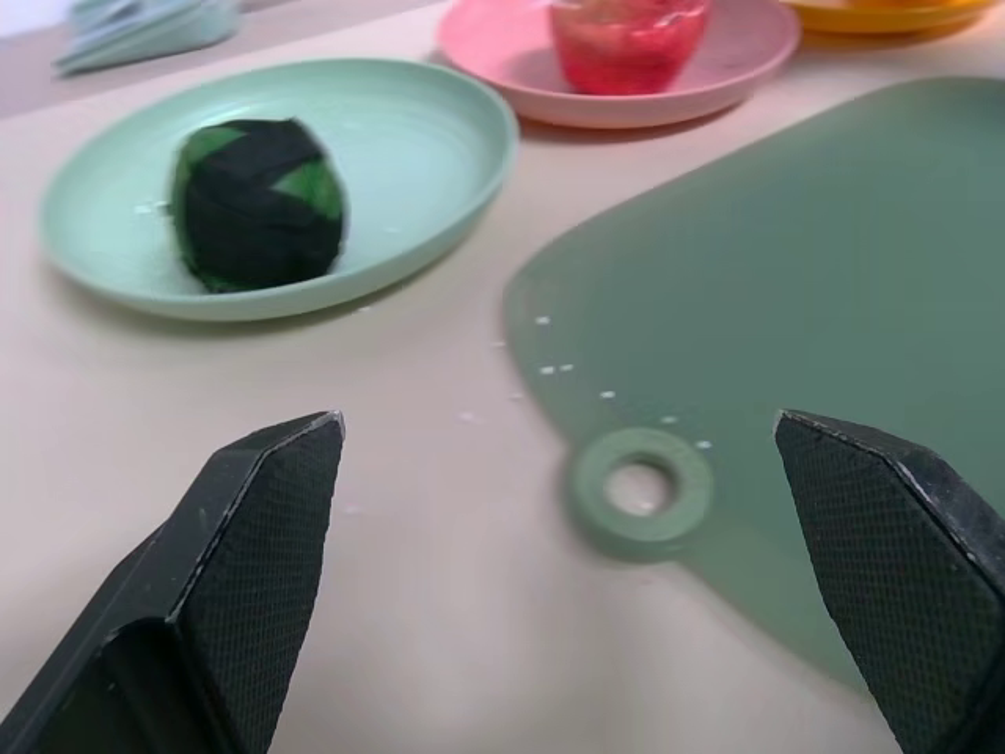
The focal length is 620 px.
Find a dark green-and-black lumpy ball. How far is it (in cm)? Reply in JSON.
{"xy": [256, 200], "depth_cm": 20.2}
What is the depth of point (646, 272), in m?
0.221
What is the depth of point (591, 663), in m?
0.132
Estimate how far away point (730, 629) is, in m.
0.135
